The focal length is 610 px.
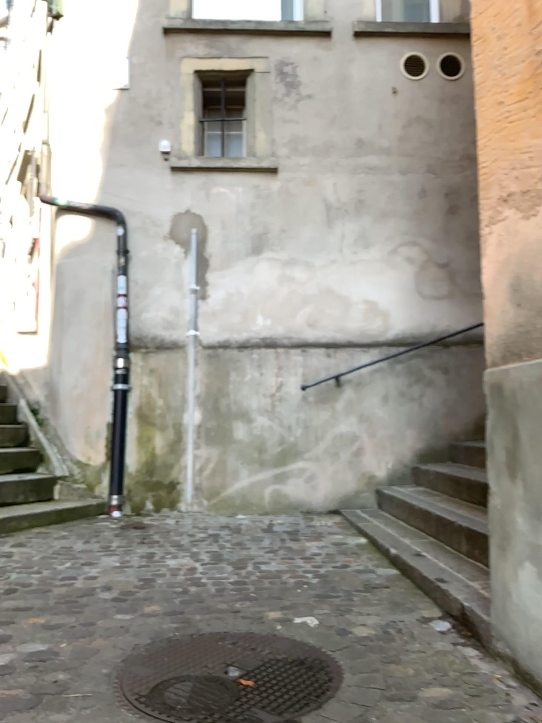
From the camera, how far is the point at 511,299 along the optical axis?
191 cm

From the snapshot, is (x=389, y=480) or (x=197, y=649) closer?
(x=197, y=649)

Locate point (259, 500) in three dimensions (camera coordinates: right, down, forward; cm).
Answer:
(-9, 107, 462)

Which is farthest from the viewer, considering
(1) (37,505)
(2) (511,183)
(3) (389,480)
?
(3) (389,480)

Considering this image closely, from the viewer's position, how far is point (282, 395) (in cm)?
483

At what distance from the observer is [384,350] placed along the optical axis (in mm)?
4938

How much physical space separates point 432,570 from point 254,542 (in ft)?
3.82

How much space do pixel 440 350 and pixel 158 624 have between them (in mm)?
3385

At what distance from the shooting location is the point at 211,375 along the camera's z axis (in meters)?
4.86

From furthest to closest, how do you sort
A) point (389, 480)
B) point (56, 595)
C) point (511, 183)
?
point (389, 480), point (56, 595), point (511, 183)

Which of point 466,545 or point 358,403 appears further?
point 358,403

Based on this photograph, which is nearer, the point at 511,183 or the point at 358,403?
the point at 511,183

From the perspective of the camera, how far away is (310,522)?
13.5 feet

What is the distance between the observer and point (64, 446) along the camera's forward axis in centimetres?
477

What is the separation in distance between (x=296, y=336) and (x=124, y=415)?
1.51 meters

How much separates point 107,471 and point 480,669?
3.34 meters

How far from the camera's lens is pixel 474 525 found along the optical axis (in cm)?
307

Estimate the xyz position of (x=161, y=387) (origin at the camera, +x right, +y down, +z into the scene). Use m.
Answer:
(-0.89, 0.22, 4.83)

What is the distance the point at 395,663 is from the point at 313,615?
1.69ft

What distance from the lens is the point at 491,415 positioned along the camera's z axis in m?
2.04

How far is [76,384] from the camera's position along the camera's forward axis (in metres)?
4.86

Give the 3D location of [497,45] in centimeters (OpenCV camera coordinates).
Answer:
(76, -107, 206)

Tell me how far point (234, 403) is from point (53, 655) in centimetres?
286
